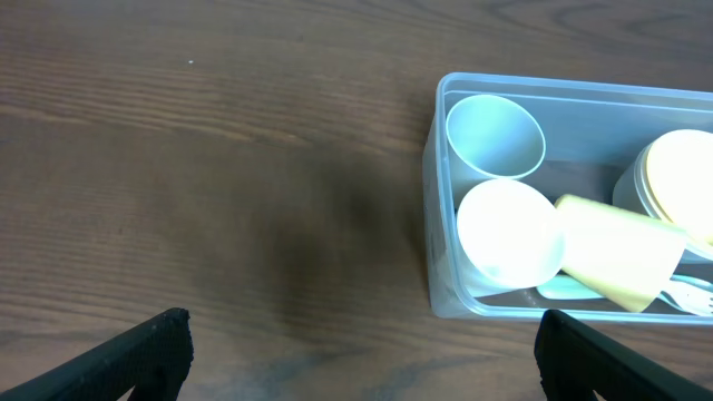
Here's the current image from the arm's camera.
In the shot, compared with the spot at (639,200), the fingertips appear lower.
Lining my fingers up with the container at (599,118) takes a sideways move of 22 centimetres to the right.
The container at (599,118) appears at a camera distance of 33 centimetres.
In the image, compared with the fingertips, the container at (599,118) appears higher.
